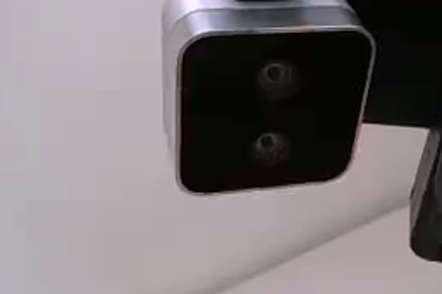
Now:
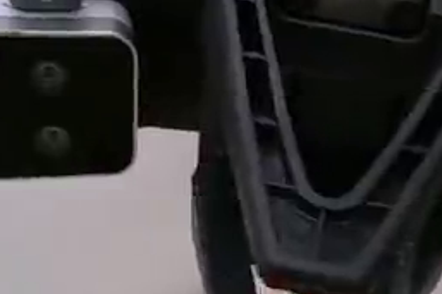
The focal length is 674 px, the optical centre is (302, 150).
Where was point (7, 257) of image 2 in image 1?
[89, 227]
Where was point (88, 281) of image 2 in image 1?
[164, 249]
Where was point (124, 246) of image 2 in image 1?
[197, 216]
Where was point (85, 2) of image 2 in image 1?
moved
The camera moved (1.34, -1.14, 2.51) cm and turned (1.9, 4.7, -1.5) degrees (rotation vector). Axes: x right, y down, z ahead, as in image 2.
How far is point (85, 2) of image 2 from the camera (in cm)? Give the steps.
Match in image 1: it moved, so can't triangulate
Estimated depth ~ 16.8 cm
